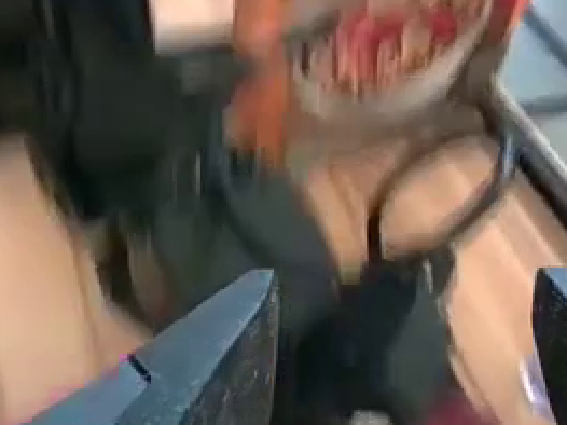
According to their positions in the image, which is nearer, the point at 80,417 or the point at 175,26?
the point at 80,417

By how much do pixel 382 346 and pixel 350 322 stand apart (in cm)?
2.2

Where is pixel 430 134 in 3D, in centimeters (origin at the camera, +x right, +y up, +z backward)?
(12.3, 6.5, -58.1)

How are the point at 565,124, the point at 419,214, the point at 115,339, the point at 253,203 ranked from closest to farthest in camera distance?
the point at 253,203
the point at 115,339
the point at 419,214
the point at 565,124

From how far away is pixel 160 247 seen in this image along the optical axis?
0.246 m

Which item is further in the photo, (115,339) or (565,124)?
(565,124)

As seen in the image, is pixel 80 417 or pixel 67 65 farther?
pixel 67 65

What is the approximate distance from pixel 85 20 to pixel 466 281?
0.324m

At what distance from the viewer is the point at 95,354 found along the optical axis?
0.439 meters

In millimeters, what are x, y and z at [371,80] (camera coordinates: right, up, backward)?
(64, 95, -502)

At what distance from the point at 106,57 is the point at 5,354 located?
0.226m

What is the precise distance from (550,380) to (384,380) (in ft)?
0.595

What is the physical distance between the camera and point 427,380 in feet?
0.953

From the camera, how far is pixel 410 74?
517 millimetres

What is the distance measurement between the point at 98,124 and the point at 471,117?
0.385m

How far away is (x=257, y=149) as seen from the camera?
503 millimetres

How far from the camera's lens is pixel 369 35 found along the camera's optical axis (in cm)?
47.1

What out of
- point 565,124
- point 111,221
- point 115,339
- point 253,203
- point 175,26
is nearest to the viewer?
point 253,203

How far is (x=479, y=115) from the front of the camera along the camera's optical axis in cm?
60.1

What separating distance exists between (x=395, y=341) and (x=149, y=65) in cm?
15.1

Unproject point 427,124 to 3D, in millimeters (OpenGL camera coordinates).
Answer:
(119, 73, -570)

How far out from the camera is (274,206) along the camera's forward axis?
0.260 metres

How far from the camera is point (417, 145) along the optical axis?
1.886ft
